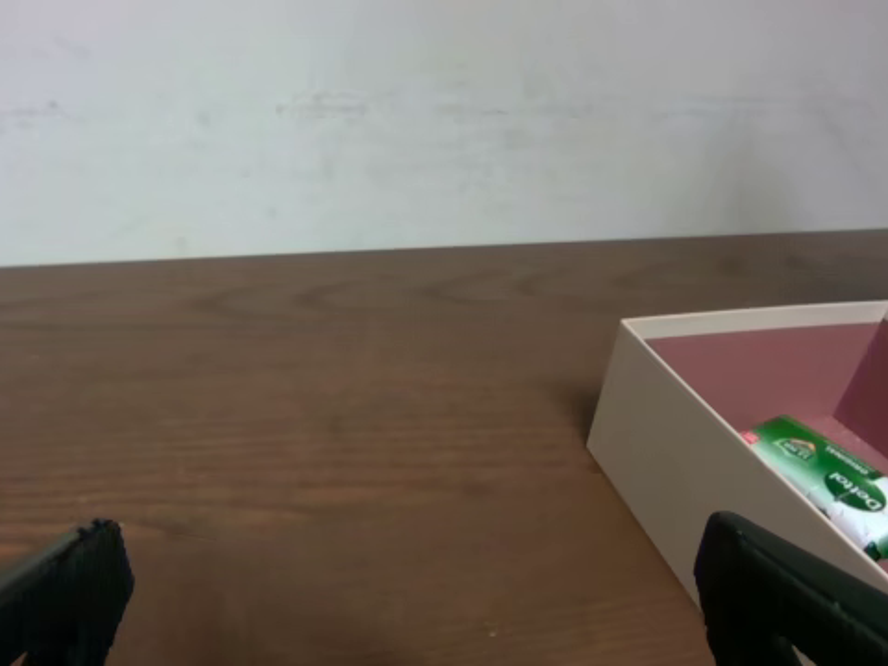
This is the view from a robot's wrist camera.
from the fingertips, is the green soap packet under 14 centimetres away
Format: JSON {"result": false}
